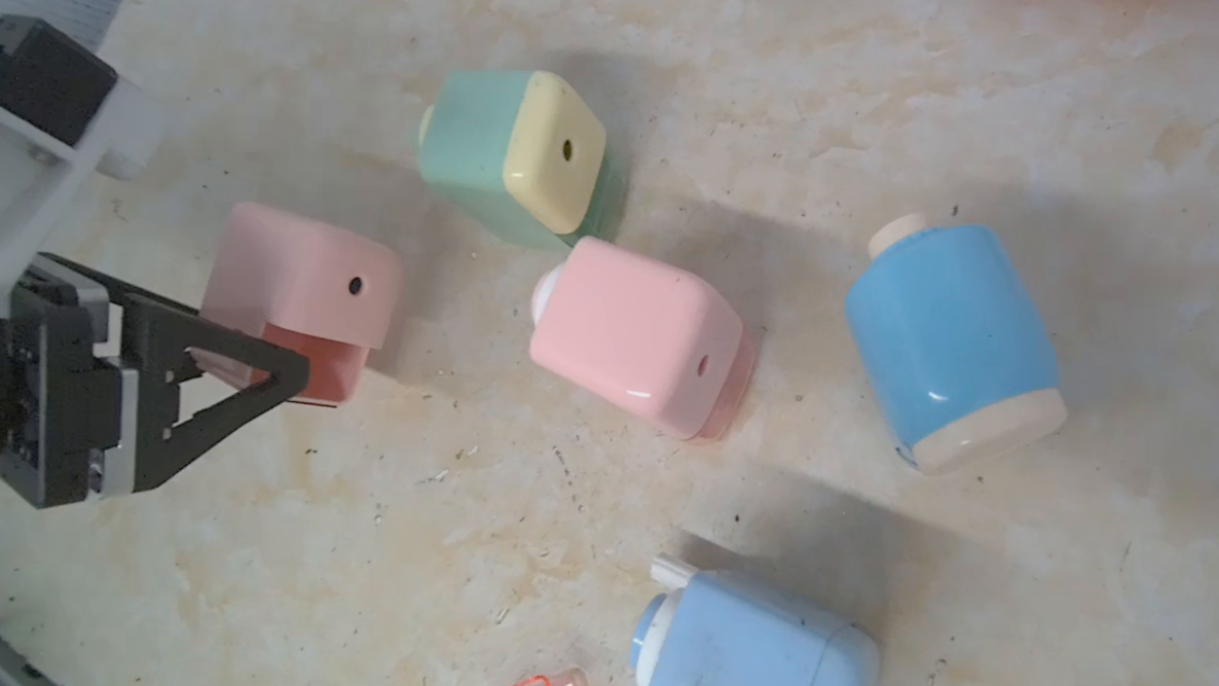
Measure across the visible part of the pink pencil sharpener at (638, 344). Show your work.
True size ~ 5.2 cm
Edge pixels: (609, 400), (679, 269)
Size in pixels = sqrt((679 - 609)**2 + (400 - 269)**2) = 149 px
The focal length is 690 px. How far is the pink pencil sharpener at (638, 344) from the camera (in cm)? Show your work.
Distance = focal length * true size / size in pixels = 690 * 5.2 / 149 = 24.1 cm
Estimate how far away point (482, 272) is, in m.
0.378
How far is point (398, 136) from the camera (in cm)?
42.1
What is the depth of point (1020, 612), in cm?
26.3
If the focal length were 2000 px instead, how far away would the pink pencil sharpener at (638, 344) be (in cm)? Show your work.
Distance = focal length * true size / size in pixels = 2000 * 5.2 / 149 = 69.8 cm
